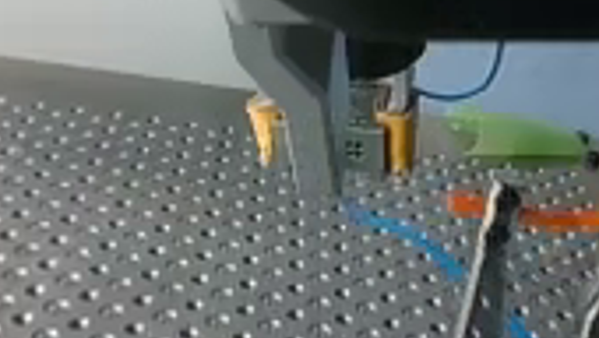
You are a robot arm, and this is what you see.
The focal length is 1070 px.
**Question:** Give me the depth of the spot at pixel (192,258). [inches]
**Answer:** It's roughly 18.7 inches from the lens.

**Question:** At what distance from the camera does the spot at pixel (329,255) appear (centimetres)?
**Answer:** It's about 49.4 centimetres away.

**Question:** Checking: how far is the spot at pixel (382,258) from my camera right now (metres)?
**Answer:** 0.495 metres.

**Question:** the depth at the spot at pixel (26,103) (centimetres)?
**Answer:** I'd estimate 60.3 centimetres.

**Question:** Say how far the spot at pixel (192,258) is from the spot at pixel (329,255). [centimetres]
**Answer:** My estimate is 6.2 centimetres.

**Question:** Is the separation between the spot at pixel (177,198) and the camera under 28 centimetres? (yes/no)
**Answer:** No.

